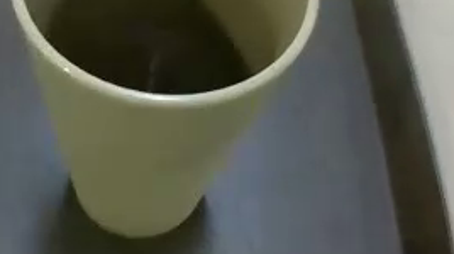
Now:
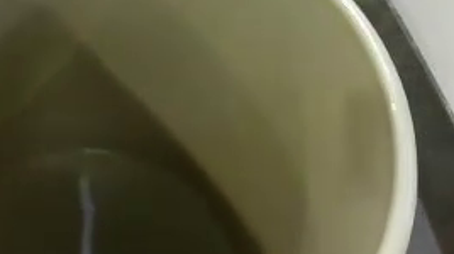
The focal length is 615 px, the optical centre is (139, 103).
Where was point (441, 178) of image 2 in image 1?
[390, 76]
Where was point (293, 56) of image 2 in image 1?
out of view
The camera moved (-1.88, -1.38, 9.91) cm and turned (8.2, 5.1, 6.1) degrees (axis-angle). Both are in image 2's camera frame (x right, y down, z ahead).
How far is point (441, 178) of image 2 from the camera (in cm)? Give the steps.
In image 1: (390, 76)
Lens distortion: too large to triangulate
Depth by eye ~ 24.9 cm
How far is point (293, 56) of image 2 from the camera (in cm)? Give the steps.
In image 1: out of view, so can't triangulate
Depth by eye ~ 11.4 cm
